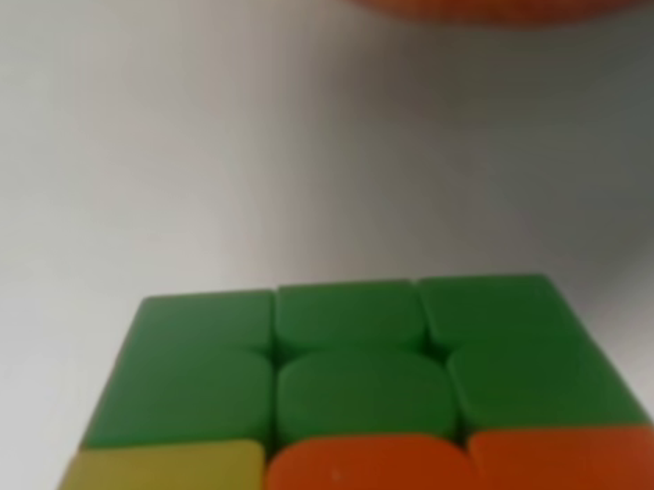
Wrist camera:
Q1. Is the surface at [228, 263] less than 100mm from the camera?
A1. no

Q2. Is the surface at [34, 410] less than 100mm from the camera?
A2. no

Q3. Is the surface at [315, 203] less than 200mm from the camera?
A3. yes

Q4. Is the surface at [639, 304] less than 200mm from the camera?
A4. yes

